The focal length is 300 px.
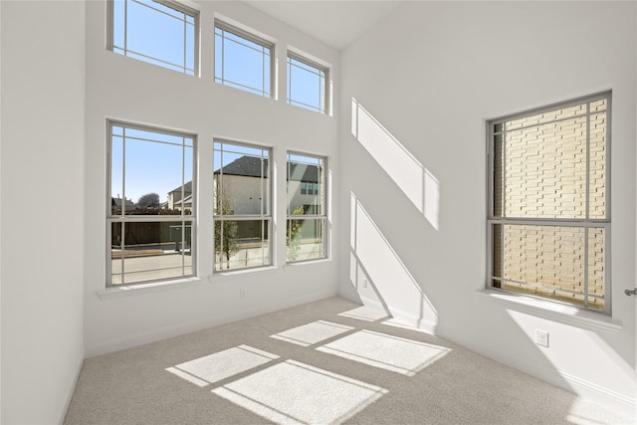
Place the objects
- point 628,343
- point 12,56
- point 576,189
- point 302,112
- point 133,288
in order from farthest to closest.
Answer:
point 302,112
point 133,288
point 576,189
point 628,343
point 12,56

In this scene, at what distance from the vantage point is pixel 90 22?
2.79 meters

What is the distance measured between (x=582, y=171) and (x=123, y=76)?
13.9 feet

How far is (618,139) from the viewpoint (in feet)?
6.99

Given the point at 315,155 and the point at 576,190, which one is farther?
the point at 315,155

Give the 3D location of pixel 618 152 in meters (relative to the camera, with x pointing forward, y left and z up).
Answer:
(2.13, -2.14, 0.43)

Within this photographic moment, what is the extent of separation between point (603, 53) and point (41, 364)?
408 cm

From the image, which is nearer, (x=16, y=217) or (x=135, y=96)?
(x=16, y=217)

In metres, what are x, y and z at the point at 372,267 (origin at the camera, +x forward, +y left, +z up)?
(4.23, -0.77, -0.77)

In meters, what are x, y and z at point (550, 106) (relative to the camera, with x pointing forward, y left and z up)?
(2.58, -2.00, 0.91)

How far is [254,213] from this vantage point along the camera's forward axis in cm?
409

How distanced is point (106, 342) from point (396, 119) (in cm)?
400

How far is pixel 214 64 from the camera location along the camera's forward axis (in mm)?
3641

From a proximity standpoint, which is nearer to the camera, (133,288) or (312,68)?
(133,288)

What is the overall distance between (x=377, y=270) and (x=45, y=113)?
3665 mm

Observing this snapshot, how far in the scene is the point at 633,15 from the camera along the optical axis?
2.08 metres

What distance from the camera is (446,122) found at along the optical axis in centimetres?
325

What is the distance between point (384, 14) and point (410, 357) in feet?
13.7

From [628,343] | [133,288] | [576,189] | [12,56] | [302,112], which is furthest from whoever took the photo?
[302,112]

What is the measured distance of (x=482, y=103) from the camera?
2938 mm

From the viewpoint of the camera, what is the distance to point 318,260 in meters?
4.72

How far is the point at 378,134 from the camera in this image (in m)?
4.09

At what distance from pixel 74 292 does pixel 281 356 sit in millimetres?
1793
